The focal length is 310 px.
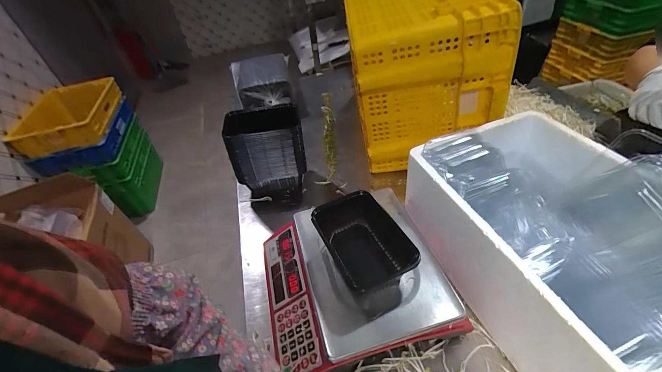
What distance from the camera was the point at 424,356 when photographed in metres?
0.53

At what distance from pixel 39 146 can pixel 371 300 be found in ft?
5.92

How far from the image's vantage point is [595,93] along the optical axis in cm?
153.1

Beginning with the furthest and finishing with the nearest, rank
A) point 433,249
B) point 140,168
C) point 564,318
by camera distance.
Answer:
point 140,168 → point 433,249 → point 564,318

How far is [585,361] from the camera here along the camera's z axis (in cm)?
35.4

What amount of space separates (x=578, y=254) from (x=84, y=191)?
1796 mm

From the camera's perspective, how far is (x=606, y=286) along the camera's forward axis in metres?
0.48

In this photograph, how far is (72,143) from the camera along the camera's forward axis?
1.51 meters

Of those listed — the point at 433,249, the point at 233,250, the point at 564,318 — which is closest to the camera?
the point at 564,318

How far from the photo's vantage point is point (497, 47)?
0.61 m

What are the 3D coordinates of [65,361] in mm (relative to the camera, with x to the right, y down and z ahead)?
(-169, 112, 198)

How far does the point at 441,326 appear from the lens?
18.46 inches

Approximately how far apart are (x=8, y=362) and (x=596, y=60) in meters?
2.43

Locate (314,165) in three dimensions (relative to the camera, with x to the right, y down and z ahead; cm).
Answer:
(-4.9, -6.3, 93.9)

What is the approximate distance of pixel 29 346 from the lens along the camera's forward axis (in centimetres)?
18.6

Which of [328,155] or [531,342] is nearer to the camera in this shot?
[531,342]

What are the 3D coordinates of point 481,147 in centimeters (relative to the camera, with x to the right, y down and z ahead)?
(28.6, -7.3, 59.0)

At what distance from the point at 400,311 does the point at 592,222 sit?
14.24 inches

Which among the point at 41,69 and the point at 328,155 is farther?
the point at 41,69

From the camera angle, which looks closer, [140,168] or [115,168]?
[115,168]

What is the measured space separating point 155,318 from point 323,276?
274mm

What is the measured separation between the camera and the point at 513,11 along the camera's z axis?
0.56m

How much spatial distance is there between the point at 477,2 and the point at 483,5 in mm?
16
